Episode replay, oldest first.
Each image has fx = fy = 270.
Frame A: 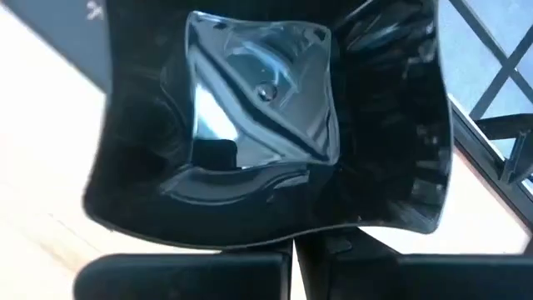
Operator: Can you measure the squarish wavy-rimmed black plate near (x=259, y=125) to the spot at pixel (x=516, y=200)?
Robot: 381 mm
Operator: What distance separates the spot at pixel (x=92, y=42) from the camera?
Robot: 223 mm
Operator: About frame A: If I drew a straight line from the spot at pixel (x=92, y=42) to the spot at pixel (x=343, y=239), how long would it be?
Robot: 254 mm
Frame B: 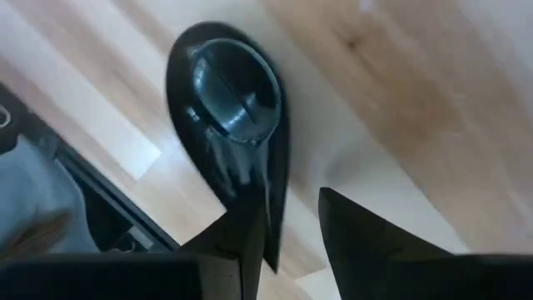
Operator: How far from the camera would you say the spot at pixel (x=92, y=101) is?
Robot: 135 mm
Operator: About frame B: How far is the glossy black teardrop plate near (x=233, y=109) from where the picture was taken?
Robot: 100 mm
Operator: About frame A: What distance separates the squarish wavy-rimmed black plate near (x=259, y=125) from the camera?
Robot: 134 mm
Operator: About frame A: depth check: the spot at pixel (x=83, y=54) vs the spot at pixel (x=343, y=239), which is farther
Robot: the spot at pixel (x=83, y=54)
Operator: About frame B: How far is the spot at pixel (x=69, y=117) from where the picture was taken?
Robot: 148 mm
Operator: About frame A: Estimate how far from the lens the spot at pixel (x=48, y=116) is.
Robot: 212 mm
